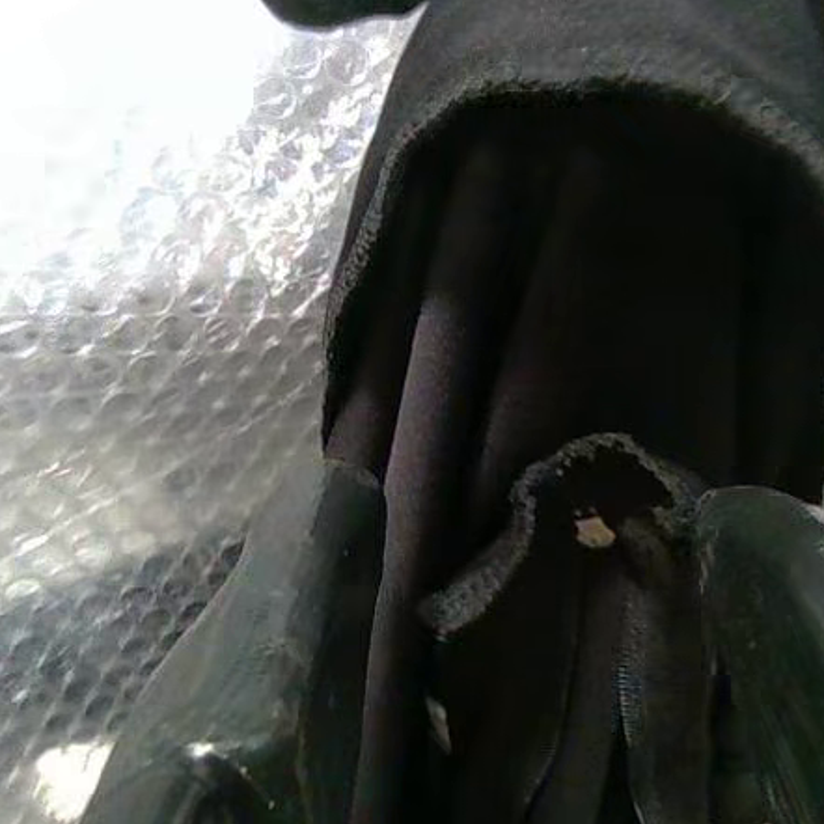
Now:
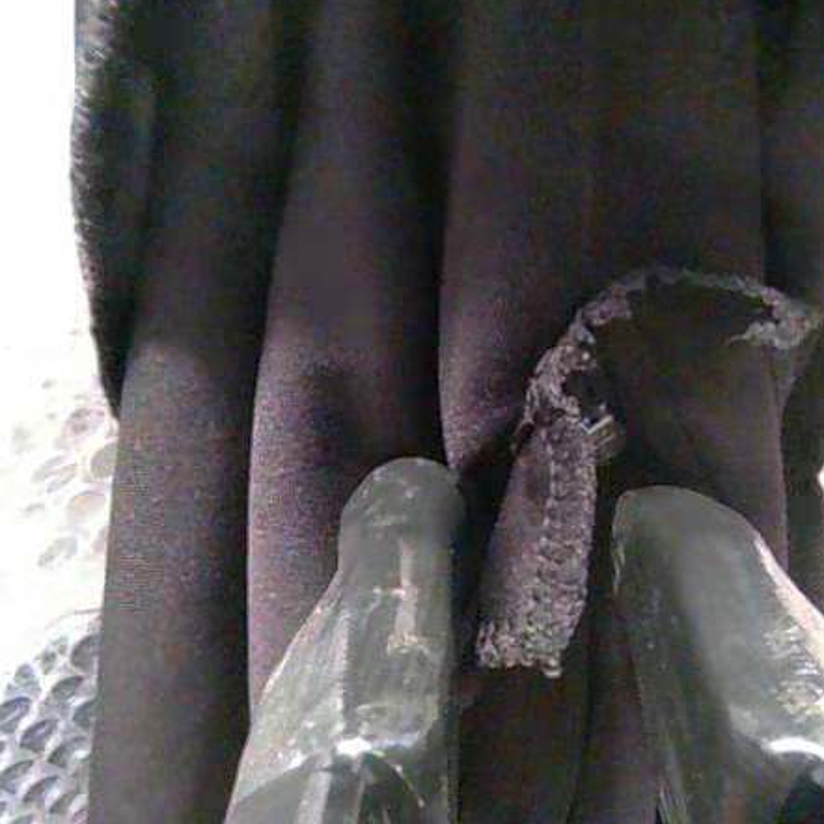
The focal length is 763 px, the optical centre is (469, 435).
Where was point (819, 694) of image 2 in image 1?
on the gripper
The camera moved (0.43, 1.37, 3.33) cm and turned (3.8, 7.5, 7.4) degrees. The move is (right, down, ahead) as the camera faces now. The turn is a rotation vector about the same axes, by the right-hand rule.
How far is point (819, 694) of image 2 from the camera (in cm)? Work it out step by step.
Same point in image 1: it moves with the camera, so can't triangulate
Depth by eye ≈ 5.4 cm
